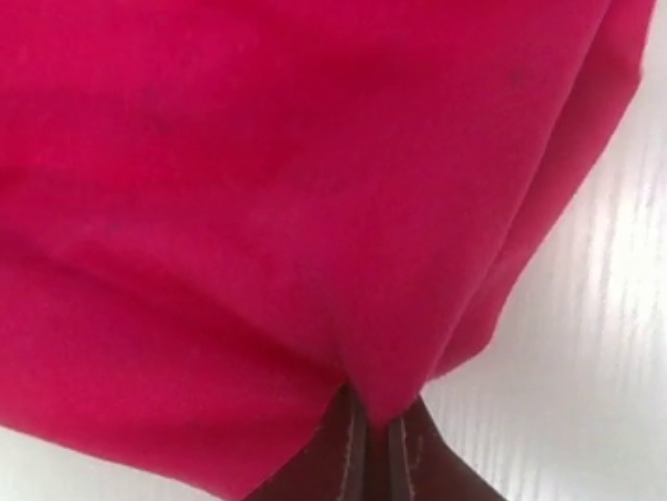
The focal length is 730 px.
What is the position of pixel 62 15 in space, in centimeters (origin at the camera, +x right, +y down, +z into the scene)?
(-8.7, -7.5, 24.8)

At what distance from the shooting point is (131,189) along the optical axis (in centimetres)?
23.6

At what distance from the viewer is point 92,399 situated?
184 mm

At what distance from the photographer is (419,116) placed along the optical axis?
0.663 feet

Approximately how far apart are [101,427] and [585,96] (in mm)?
158

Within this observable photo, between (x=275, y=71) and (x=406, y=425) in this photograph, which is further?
(x=275, y=71)

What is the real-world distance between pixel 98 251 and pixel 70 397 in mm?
46

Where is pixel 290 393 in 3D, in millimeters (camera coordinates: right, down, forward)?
(-10, 33, 169)

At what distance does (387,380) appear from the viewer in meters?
0.138

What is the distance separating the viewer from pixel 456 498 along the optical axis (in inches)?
3.34

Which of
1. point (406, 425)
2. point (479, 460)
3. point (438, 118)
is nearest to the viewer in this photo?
point (406, 425)

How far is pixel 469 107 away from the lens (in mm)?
195

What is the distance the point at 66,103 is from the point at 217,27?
0.057m

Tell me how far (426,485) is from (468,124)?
0.123 meters

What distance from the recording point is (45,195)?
0.245 m

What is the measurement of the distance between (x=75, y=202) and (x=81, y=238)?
0.023 m

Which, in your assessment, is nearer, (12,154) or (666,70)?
(666,70)

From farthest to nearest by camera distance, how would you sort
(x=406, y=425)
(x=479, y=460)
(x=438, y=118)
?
(x=479, y=460), (x=438, y=118), (x=406, y=425)

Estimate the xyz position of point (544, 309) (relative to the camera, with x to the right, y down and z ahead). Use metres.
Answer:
(0.067, 0.019, 0.225)

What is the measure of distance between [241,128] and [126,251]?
0.052 metres

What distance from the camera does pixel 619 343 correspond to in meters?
0.220

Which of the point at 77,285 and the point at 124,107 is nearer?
the point at 77,285

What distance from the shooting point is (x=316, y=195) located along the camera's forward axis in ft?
0.666
